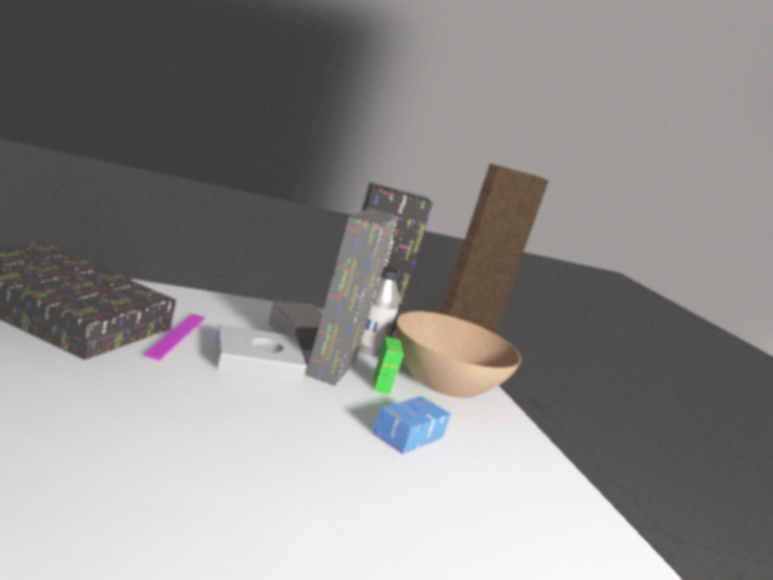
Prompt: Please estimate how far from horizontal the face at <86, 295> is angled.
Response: ~0 deg

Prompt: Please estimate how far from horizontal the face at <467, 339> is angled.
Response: ~65 deg

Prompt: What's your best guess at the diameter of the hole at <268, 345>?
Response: ~1.7 in

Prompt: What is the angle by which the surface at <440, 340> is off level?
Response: ~57 deg

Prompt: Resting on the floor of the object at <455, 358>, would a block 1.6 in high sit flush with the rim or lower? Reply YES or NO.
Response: YES

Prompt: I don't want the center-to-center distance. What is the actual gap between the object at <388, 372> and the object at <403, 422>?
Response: ~2.5 in

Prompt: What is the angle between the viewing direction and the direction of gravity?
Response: ~74 deg

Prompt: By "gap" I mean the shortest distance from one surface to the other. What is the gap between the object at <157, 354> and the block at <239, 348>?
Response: ~1.4 in

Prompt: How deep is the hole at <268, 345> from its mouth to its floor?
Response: ~0.4 in

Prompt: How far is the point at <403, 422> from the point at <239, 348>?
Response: ~9.9 in

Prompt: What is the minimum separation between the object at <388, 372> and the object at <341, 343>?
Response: ~1.4 in

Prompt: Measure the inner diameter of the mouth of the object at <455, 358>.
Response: ~7.6 in

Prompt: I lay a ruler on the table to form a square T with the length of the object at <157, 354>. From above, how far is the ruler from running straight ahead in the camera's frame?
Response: ~85 deg

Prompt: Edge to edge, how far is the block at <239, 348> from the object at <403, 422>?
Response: ~5.4 in

